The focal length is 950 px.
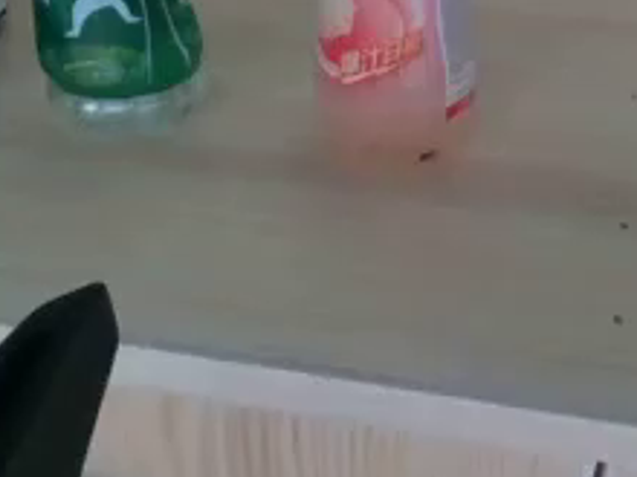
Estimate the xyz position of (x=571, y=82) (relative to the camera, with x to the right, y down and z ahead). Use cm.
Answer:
(11.7, -7.2, 43.5)

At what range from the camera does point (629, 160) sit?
0.39 m

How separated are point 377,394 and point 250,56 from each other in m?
0.22

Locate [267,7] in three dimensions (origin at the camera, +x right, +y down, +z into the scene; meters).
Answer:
(-0.025, -0.119, 0.513)

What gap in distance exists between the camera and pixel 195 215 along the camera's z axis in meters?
0.38

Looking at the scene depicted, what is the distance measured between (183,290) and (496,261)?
11.5 centimetres

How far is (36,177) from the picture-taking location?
412mm

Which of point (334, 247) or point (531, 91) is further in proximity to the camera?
point (531, 91)

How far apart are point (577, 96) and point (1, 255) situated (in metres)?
0.25

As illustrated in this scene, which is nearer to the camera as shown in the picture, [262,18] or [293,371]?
[293,371]

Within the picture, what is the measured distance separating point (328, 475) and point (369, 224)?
10.1 centimetres

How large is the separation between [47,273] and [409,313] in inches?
5.40

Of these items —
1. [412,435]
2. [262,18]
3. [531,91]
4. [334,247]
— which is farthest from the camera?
[262,18]

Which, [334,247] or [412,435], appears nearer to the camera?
[412,435]

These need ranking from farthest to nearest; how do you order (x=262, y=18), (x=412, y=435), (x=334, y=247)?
1. (x=262, y=18)
2. (x=334, y=247)
3. (x=412, y=435)

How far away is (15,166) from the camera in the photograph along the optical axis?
0.42 m

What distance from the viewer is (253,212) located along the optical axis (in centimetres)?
38.2

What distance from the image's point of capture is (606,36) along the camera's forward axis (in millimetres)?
465

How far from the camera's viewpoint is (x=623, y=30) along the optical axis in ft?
1.54

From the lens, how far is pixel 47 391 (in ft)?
0.32

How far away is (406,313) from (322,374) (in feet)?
0.13

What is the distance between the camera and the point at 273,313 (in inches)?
13.30

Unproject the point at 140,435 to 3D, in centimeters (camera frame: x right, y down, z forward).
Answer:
(-6.3, 7.0, 33.7)
